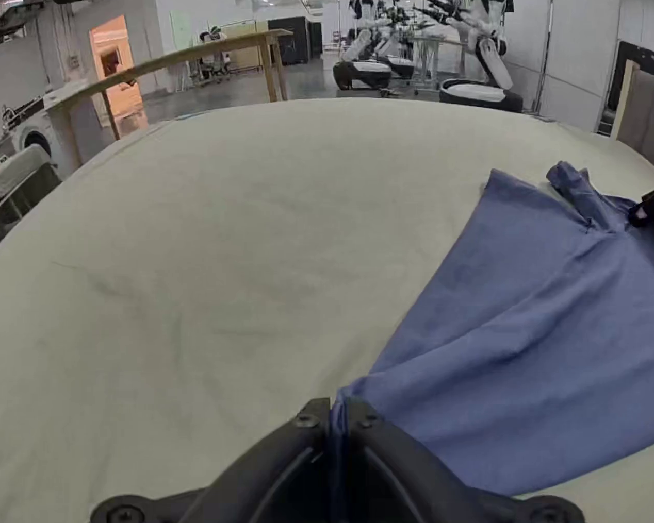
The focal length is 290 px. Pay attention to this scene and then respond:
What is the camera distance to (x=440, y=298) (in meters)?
0.225

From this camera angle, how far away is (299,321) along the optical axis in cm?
22.5

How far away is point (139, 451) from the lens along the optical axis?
14.4 centimetres

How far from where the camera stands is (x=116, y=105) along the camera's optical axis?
4.977m

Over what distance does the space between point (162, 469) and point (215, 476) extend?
38 mm

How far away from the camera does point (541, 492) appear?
3.85 inches

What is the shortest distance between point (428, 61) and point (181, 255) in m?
4.714

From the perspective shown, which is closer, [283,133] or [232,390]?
[232,390]

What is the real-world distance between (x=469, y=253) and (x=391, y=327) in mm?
118

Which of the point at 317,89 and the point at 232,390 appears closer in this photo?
the point at 232,390

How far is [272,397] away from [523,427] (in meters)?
0.159

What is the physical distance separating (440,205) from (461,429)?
0.274 m

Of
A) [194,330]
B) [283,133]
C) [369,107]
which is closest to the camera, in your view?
[194,330]

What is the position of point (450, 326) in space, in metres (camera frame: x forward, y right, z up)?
(0.204, 0.092, -0.048)

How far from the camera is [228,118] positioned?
30.43 inches

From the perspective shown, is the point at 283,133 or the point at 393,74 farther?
the point at 393,74

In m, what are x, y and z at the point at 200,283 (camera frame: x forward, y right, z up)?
(0.262, -0.120, -0.020)

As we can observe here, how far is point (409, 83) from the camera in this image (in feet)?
11.723

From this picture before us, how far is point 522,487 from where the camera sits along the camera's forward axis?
0.103m

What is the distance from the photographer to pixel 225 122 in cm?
73.8

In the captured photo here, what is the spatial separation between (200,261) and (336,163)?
264 mm

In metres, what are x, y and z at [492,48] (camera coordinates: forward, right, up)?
(1.714, 1.316, 1.753)

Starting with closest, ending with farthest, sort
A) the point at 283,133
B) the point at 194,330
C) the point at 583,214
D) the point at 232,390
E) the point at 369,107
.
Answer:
the point at 232,390 < the point at 194,330 < the point at 583,214 < the point at 283,133 < the point at 369,107
